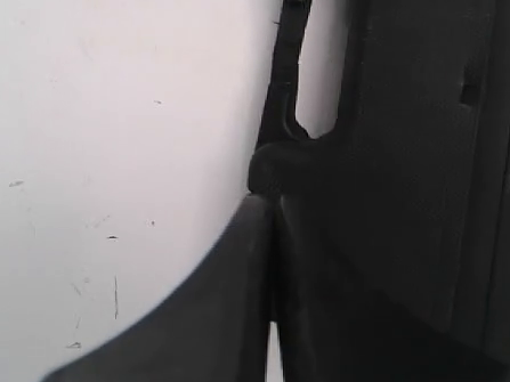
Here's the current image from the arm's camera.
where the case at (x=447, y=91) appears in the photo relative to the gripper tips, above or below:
Above.
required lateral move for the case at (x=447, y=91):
Right.
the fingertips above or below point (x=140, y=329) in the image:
Above.
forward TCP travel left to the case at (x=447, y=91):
0.131 m.
